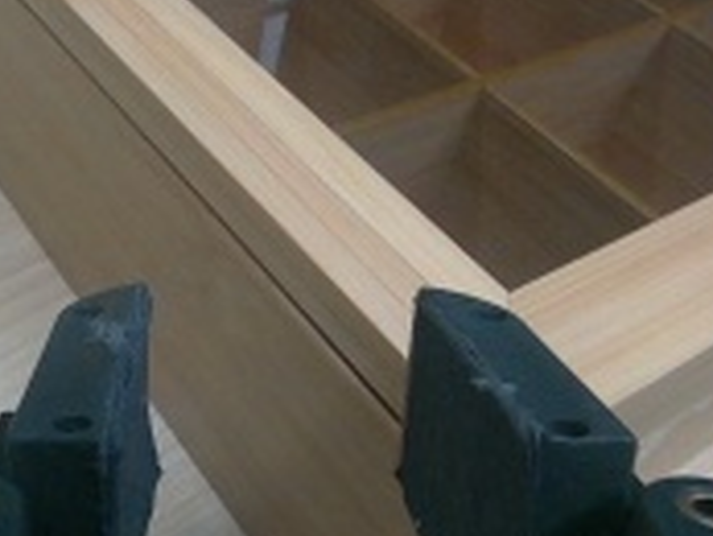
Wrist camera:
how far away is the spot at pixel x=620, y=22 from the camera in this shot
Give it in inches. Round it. Close to 10 in.
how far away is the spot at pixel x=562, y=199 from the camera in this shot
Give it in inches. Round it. Close to 8 in.
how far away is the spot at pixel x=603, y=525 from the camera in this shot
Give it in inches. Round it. Close to 3 in.
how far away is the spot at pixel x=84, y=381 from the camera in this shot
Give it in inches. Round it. Close to 3 in.
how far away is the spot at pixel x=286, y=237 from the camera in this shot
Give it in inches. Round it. Close to 6 in.
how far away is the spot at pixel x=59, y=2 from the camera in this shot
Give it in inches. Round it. Close to 7 in.
